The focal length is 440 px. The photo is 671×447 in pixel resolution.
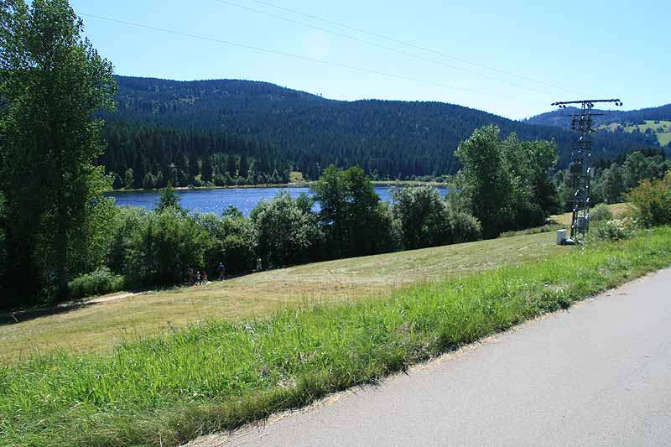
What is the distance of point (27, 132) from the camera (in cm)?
2269

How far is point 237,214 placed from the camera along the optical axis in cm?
4809

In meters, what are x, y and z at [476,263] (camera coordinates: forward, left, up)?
(23.78, -7.56, -2.15)

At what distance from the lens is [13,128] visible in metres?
22.7

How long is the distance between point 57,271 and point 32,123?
31.1 feet

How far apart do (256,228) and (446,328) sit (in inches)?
1563

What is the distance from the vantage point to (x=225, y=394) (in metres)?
4.03

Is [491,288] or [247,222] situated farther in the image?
[247,222]

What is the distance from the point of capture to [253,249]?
4303 centimetres

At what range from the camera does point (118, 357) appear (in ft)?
16.8

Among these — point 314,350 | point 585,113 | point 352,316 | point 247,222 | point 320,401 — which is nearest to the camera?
point 320,401

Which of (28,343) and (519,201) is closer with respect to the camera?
(28,343)

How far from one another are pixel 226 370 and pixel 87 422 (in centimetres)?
125

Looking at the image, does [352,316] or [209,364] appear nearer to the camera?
[209,364]

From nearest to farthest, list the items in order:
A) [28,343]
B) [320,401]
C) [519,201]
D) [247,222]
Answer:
[320,401] < [28,343] < [247,222] < [519,201]

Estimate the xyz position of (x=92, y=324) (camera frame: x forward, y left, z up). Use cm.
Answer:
(1638, 894, -370)

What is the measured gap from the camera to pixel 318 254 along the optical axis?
4722cm

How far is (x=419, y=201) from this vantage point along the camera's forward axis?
5234cm

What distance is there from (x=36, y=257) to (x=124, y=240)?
13.8m

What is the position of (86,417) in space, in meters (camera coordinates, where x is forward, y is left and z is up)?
(3.59, 2.00, -1.56)

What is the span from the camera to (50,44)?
2322cm

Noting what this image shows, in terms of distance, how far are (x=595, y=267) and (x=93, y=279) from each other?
30943mm

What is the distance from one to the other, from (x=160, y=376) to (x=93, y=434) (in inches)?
35.8
